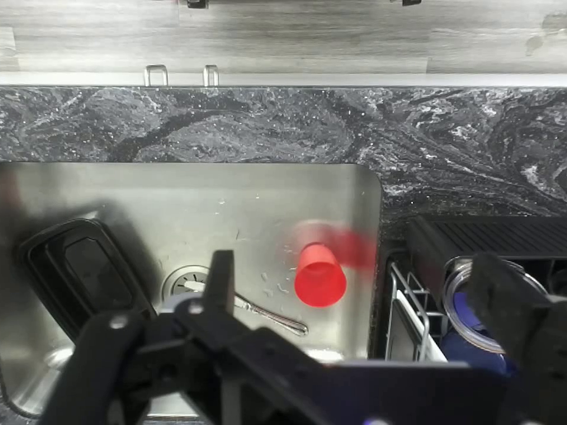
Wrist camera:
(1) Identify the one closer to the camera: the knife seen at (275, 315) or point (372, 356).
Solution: Point (372, 356) is closest.
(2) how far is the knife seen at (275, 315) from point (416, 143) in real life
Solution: 396 millimetres or so.
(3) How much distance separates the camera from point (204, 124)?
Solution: Somewhere near 489 millimetres.
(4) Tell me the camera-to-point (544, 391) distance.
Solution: 79 millimetres.
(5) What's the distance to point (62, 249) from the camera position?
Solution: About 702 millimetres from the camera.
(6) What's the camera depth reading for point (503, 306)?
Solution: 139 millimetres from the camera.
